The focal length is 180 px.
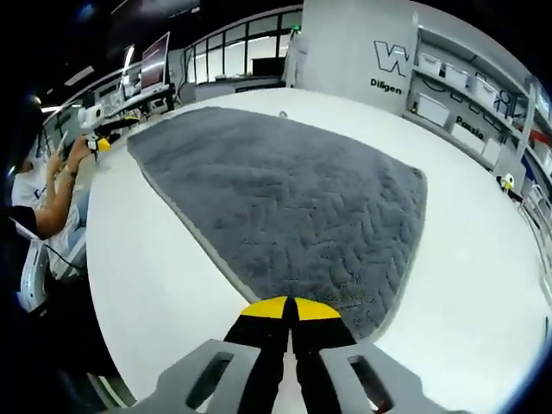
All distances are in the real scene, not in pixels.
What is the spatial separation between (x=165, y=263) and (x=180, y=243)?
2.5cm

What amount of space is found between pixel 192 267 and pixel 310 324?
10.7 cm

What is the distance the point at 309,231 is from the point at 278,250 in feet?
0.114

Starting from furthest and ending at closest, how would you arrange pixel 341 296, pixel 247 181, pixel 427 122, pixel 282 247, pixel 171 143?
pixel 427 122
pixel 171 143
pixel 247 181
pixel 282 247
pixel 341 296

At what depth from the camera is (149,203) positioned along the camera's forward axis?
0.186m

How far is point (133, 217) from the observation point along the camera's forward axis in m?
0.166

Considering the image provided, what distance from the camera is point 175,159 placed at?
264 millimetres

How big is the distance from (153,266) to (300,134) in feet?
1.053

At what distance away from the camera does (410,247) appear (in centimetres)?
15.5

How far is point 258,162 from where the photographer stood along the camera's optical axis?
25.1cm

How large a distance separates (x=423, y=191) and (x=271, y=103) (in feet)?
1.979

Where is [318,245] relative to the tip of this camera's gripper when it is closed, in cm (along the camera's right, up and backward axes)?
(1.7, 2.9, -2.8)

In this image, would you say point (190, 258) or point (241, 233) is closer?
point (190, 258)

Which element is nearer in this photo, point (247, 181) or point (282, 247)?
point (282, 247)

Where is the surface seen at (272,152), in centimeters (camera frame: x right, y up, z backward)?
(-2.0, 9.8, -27.4)

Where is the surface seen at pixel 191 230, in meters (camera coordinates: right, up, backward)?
(-0.091, -0.016, -0.161)

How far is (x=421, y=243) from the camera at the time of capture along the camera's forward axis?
0.161 metres

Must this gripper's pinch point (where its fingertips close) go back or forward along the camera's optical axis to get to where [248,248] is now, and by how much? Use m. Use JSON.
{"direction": "forward", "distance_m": 0.023}

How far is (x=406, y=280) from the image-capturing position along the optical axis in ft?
0.428

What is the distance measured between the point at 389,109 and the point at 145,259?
2795 millimetres

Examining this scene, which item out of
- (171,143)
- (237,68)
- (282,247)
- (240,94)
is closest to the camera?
(282,247)

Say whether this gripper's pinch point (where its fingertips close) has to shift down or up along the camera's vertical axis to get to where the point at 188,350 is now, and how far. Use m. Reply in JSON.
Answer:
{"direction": "down", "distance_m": 0.038}

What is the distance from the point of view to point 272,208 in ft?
0.607

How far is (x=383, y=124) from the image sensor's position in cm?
51.9

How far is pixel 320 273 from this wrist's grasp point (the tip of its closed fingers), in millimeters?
21

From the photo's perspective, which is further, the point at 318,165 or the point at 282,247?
the point at 318,165

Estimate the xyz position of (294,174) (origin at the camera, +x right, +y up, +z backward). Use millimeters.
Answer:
(11, 51, -230)
